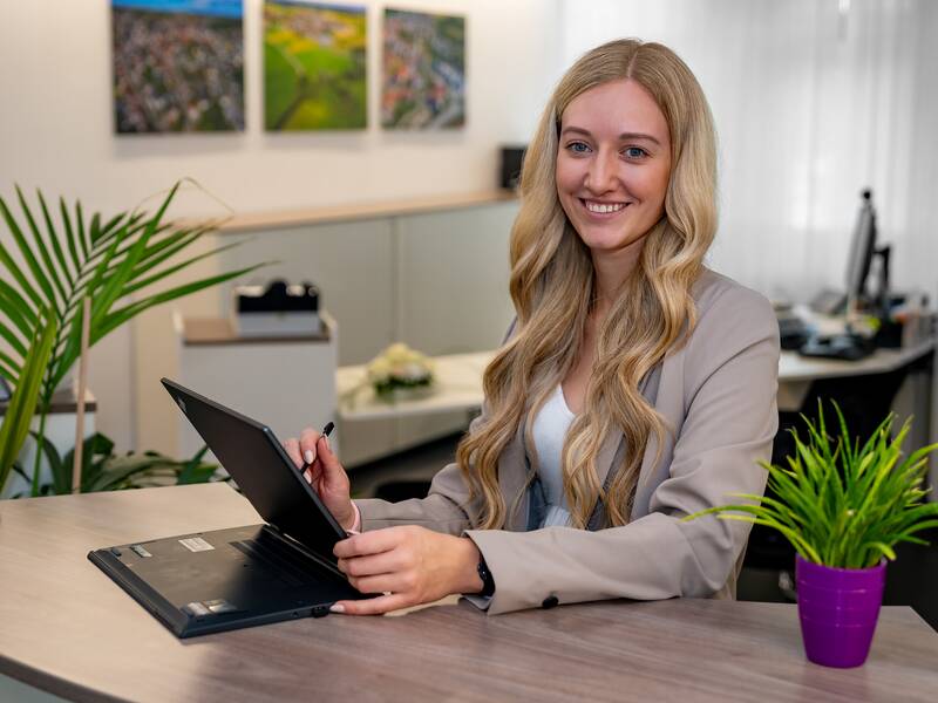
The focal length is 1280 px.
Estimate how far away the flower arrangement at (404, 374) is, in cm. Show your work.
Edges: (366, 371), (434, 371)
Real size ~ 25.4 cm
Apparent size = 434 - 366 = 68 px
Depth = focal length * real size / apparent size = 1280 * 25.4 / 68 = 478.1 cm
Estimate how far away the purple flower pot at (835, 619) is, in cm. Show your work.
Edges: (839, 568), (839, 668)
Real size ~ 12.6 cm
Apparent size = 668 - 568 = 100 px
Depth = focal length * real size / apparent size = 1280 * 12.6 / 100 = 161.3 cm
